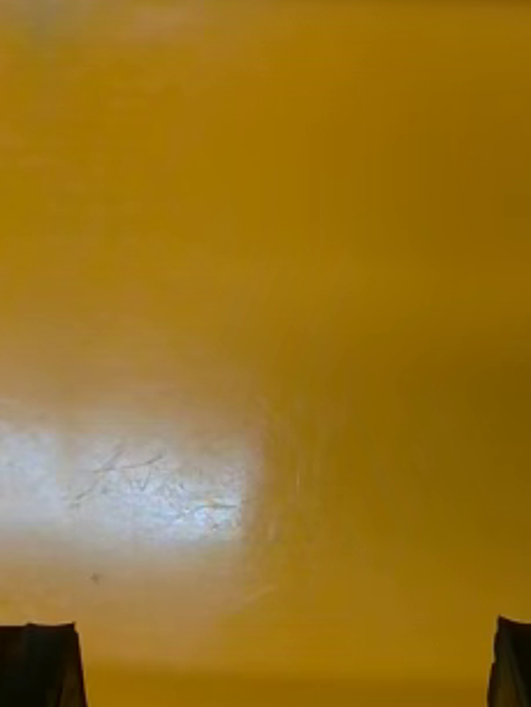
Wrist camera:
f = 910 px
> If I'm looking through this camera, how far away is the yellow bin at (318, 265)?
about 24.1 cm
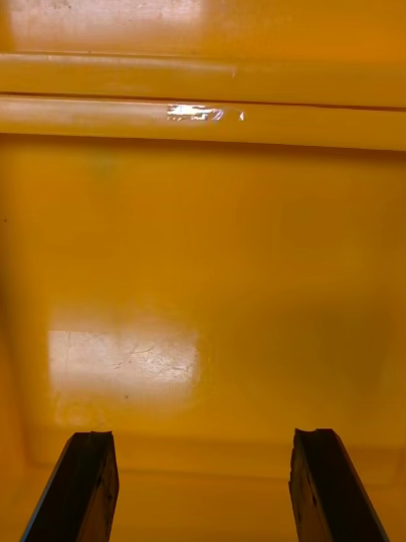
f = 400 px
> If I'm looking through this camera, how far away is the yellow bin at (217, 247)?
about 24.8 cm
